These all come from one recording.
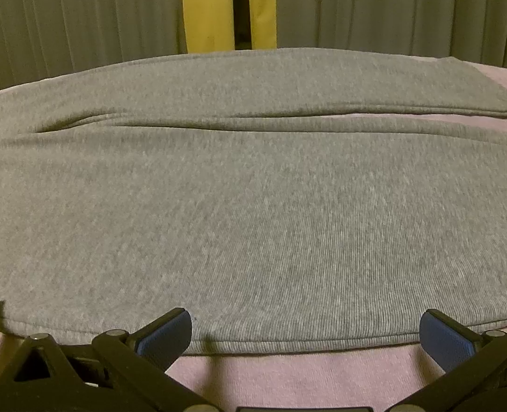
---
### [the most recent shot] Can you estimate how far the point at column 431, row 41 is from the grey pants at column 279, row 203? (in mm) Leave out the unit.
1239

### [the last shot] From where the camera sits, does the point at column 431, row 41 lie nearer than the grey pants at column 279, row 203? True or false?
False

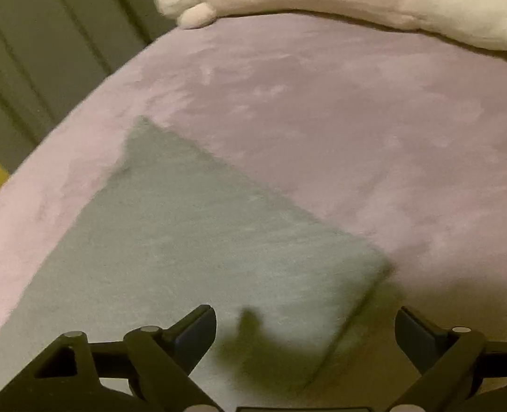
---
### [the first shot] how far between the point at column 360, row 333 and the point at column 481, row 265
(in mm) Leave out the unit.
103

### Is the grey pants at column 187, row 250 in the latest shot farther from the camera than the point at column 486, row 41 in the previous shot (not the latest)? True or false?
False

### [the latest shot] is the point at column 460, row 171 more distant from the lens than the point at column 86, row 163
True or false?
False

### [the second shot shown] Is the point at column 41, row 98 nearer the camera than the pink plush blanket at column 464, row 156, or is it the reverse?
pink plush blanket at column 464, row 156

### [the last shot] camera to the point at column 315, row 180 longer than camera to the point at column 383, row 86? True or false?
False

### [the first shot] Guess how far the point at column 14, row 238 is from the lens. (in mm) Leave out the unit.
245

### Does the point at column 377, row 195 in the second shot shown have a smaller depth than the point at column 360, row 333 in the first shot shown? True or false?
False

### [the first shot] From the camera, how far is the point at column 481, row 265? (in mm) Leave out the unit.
193

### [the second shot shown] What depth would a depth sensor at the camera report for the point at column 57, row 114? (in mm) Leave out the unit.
1053

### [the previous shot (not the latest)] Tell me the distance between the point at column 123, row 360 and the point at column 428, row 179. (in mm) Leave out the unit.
264

